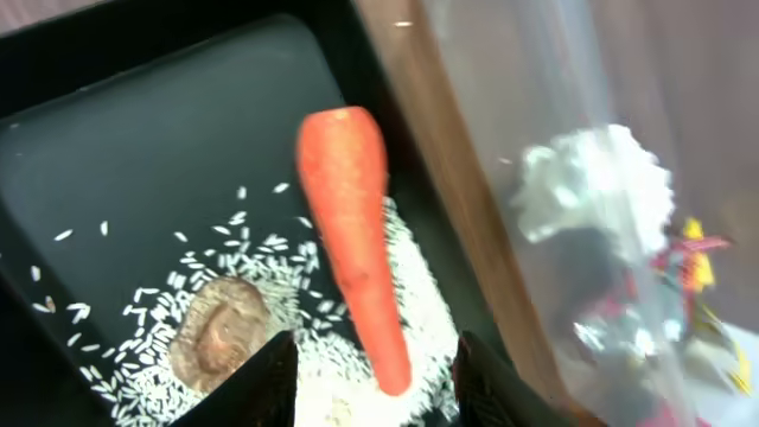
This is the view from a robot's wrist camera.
- Horizontal direction for moving the carrot to the black tray seen at <116, 65>? (left/right)
- left
- If the gripper moves 22 cm straight forward, do its fingertips overshoot the position level with the black tray seen at <116, 65>? (yes/no)
- yes
- Which direction on screen, down or up, brings the black tray seen at <116, 65> to the carrot?
- down
